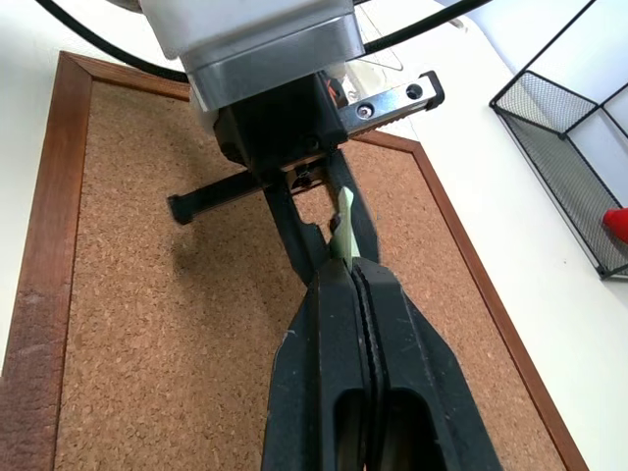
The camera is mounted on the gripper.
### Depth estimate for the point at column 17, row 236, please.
Approx. 0.161m.

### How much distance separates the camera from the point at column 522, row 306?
Approx. 0.317m.

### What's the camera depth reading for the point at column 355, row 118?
Approx. 0.145m.

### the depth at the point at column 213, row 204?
Approx. 0.167m.

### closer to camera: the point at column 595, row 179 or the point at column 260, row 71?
The point at column 260, row 71.

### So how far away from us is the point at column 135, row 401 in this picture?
Approx. 0.143m.

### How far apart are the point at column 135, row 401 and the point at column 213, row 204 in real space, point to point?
Approx. 0.083m.

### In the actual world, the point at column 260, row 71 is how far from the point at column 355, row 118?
Approx. 0.061m.

